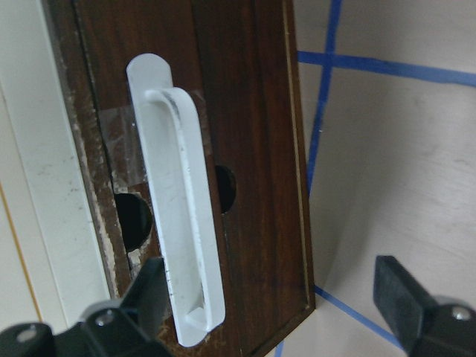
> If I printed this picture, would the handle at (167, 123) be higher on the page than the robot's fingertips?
yes
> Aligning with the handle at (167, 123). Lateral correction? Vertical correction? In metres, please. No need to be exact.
0.06 to the left, 0.06 up
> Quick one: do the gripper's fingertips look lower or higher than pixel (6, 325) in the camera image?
higher
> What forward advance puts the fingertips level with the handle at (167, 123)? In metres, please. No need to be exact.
0.07
